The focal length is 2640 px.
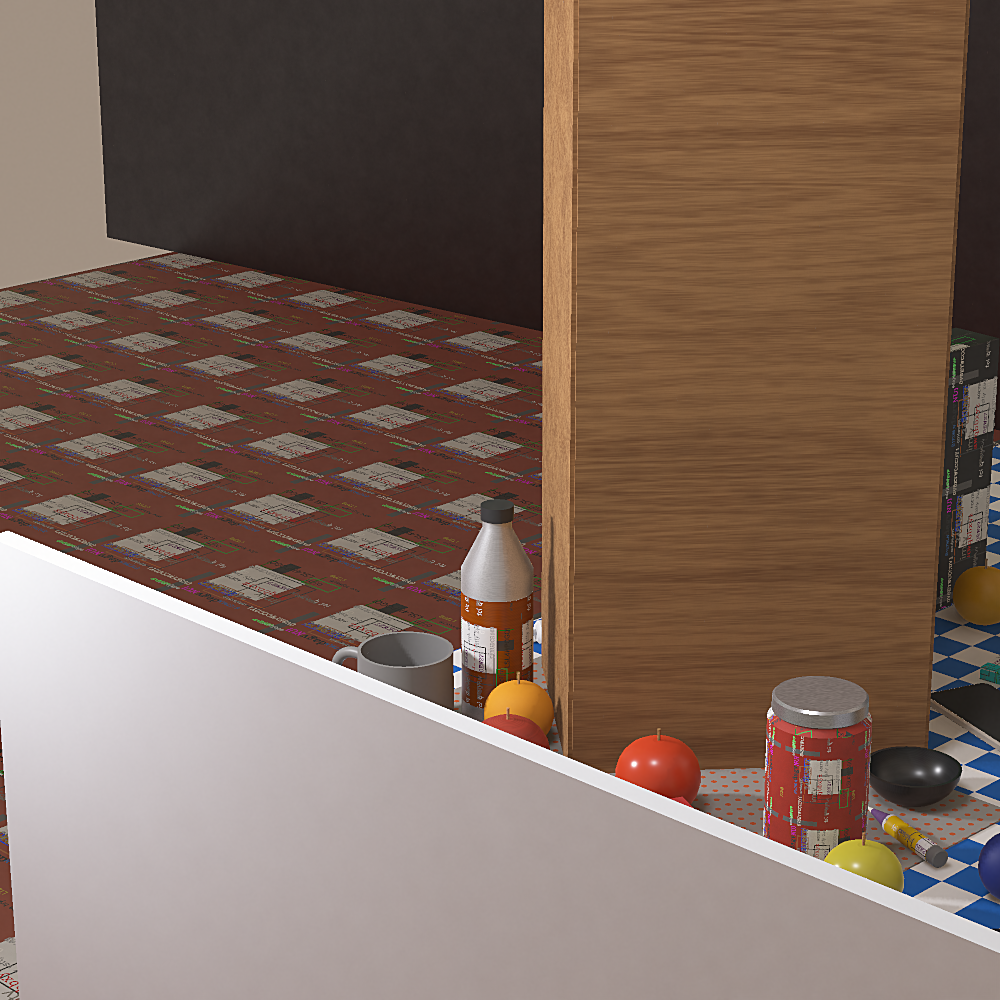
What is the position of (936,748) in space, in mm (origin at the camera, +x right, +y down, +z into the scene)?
(386, 220, 2331)

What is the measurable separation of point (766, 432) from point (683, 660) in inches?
8.37

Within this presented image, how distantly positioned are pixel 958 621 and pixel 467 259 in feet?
14.021

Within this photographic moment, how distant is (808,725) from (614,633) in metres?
0.250

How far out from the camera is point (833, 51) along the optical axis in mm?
2089

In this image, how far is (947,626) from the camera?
2605 millimetres

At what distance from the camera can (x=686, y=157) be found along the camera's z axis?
2108mm

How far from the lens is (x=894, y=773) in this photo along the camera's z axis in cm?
225.4

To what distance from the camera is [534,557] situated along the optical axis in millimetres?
5128

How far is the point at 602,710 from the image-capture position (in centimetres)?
225.9

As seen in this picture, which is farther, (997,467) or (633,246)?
(997,467)

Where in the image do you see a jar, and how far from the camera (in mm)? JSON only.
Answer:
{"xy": [817, 764], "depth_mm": 2046}

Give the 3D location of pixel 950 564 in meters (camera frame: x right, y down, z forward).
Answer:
(0.451, 0.065, 2.640)

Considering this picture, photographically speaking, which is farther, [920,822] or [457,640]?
[457,640]

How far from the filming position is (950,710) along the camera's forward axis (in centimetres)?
238.9

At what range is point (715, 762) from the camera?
228.4 centimetres

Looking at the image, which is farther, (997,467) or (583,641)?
(997,467)

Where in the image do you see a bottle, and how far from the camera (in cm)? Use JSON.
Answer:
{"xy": [495, 609], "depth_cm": 233.9}

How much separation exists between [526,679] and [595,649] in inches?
5.92
